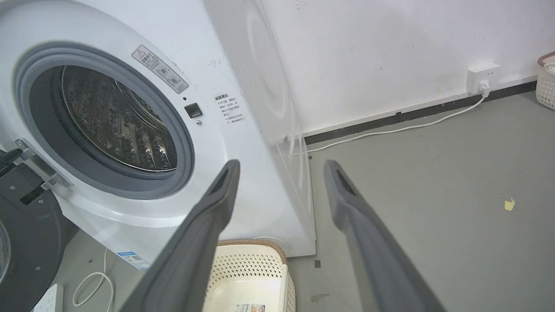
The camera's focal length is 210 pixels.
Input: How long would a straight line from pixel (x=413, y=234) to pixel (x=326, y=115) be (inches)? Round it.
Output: ~20 in
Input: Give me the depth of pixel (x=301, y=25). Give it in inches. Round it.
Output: ~27 in
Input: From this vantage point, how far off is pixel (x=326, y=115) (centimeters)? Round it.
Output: ~87 cm
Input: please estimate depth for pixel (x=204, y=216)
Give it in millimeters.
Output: ~75 mm
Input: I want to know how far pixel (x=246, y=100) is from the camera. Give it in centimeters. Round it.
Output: ~31 cm
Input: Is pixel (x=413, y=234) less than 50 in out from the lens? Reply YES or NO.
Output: YES
